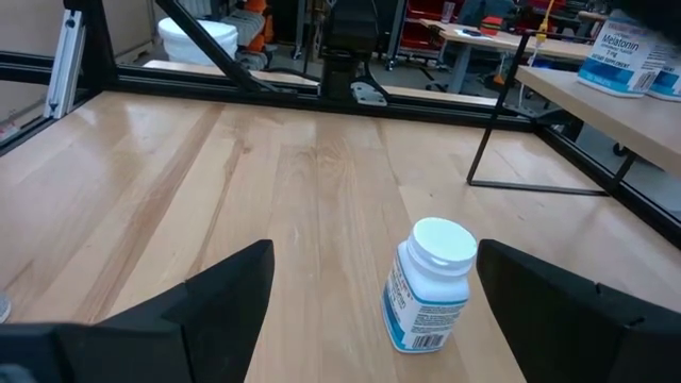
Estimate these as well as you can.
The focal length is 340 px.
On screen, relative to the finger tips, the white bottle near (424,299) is lower.
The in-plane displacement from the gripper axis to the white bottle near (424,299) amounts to 3.7 cm to the right and 7.2 cm down.
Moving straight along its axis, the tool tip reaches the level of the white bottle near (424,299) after 6.8 cm.
